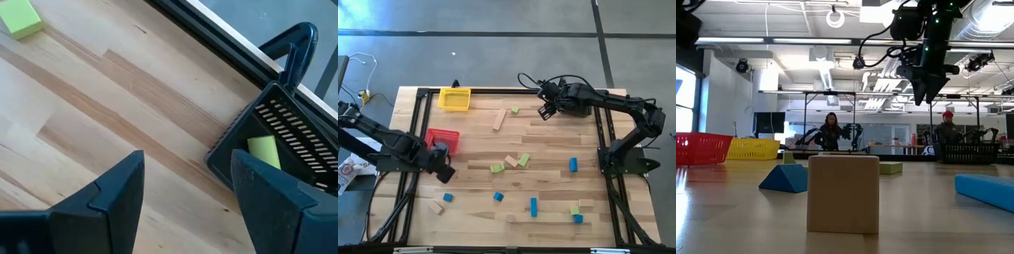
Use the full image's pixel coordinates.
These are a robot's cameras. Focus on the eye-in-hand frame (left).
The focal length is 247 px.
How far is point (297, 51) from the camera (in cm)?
28.3
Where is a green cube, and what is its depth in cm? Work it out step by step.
Pixel: (20, 17)
Edges: (5, 24), (34, 7)
Size in the image = √((34 - 5)² + (24 - 7)²) = 34 px
Actual size ≈ 3.0 cm
Distance = focal length · actual size / size in the image = 247 · 3.0 / 34 = 21.8 cm
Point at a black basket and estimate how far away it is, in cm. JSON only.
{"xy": [292, 144], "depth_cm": 28.7}
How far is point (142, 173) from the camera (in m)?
0.096
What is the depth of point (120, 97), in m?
0.258
